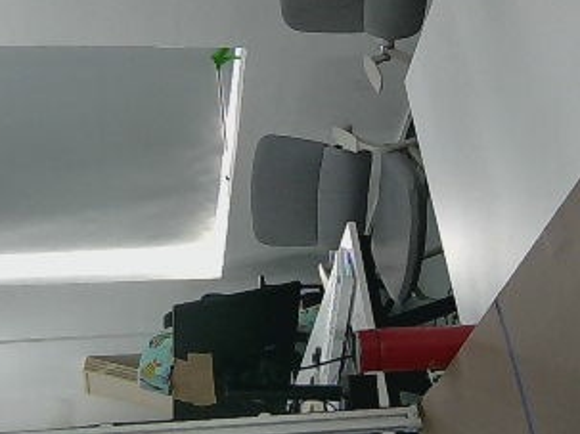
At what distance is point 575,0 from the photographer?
109.6 cm

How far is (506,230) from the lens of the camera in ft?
4.381

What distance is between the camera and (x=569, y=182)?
1132mm

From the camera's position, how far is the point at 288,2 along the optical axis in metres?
2.534

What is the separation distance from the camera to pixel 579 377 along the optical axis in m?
0.918

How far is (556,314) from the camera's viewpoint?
0.961 metres

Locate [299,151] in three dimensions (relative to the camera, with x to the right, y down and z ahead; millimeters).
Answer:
(35, -238, 3210)

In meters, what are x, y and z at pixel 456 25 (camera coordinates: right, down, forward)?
(0.288, -0.331, 1.508)

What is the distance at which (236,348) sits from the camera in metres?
2.266

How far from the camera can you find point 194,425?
1.386 meters

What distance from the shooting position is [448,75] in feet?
5.118

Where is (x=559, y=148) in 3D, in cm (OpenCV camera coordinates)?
(35.4, -9.1, 115.2)
